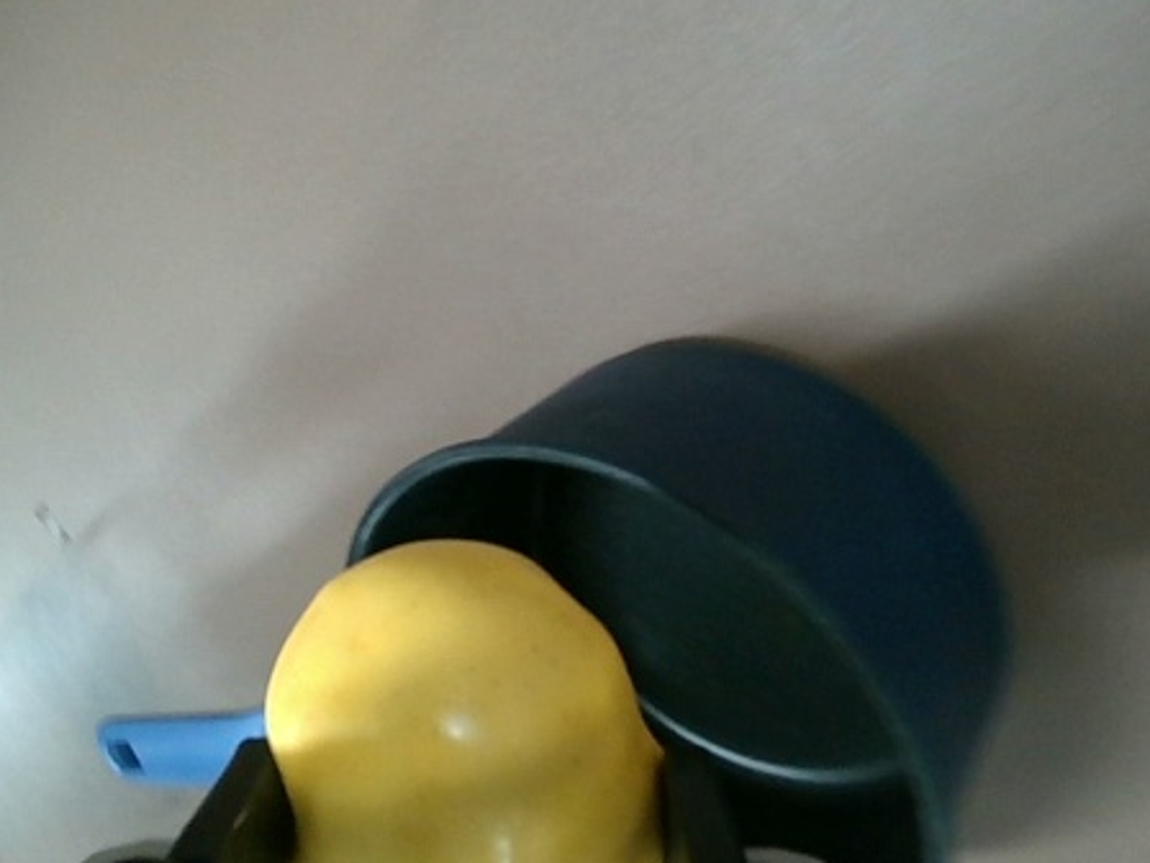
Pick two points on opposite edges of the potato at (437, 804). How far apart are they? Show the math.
True size ≈ 5.3 cm
Opposite edges: (295, 826), (658, 771)
Size in the image = √((658 - 295)² + (826 - 771)²) = 367 px
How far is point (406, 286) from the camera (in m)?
0.350
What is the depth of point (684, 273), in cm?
28.5
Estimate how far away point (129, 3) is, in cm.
36.9
